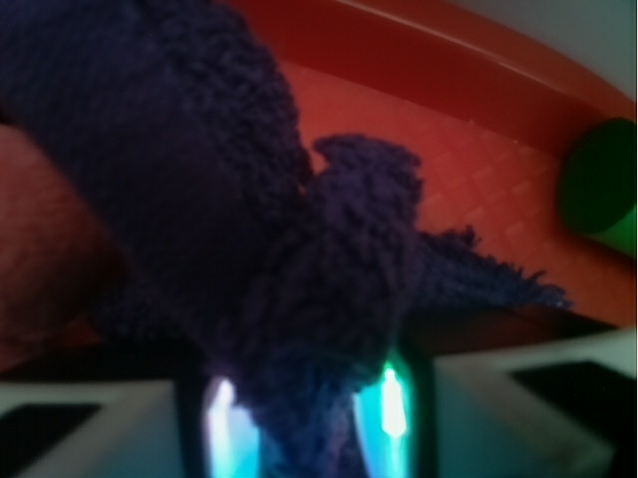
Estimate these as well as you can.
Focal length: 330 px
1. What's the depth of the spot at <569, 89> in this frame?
0.07m
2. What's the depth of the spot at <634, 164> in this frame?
0.07m
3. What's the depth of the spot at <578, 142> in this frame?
0.08m
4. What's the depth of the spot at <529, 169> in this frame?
0.09m
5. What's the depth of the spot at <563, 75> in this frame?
0.07m
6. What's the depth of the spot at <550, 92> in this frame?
0.08m
